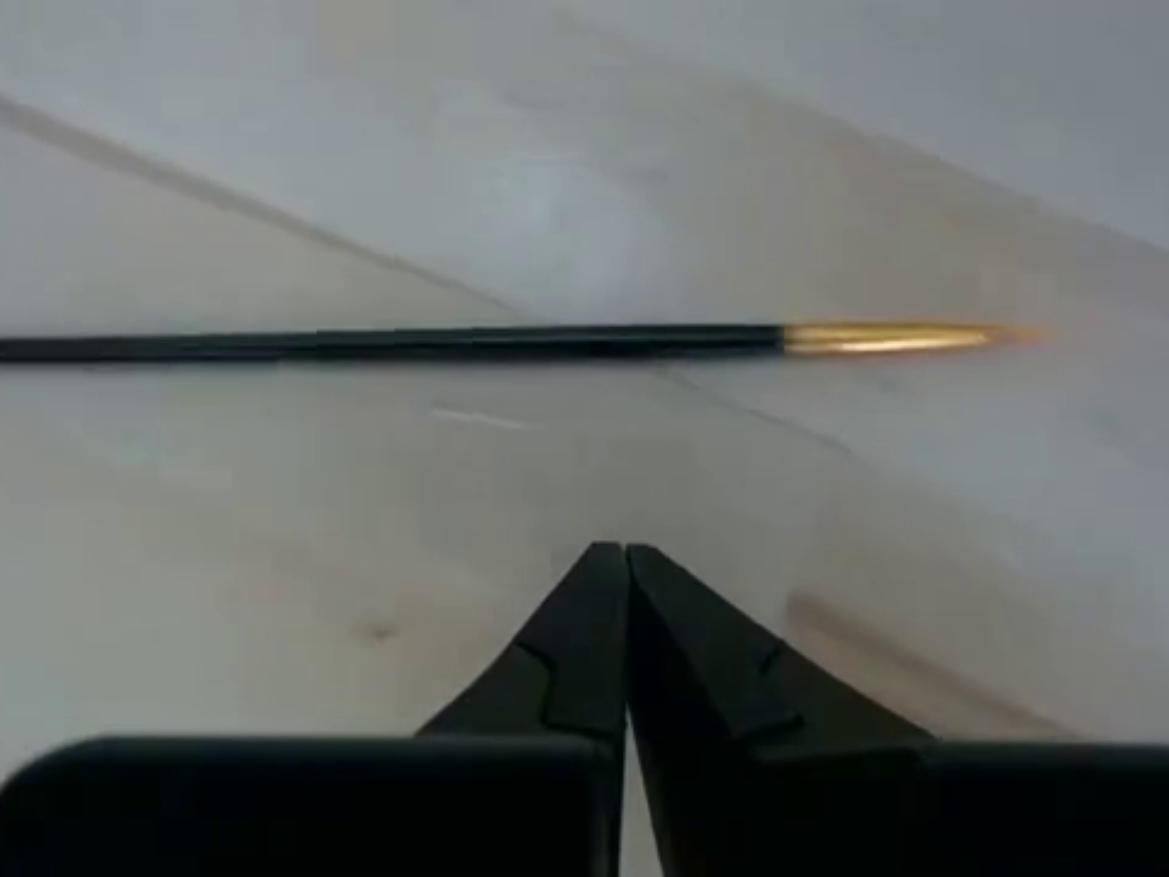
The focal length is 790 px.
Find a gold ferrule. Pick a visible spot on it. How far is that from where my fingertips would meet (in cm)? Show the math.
Where the fingertips would meet: at (628, 579), depth ≈ 10.9 cm
Gold ferrule: at (868, 339), depth ≈ 9.8 cm
Ahead = object depth − fingertip depth = 9.8 − 10.9 = -1.1 cm
Right of the fingertips ≈ 2.9 cm
Down from the fingertips ≈ -3.2 cm
Distance = √(ahead² + right² + down²) = √((-1.1)² + 2.9² + (-3.2)²) = 4.5 cm
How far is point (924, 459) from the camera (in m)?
0.098
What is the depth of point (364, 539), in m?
0.096
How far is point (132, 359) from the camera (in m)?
0.097
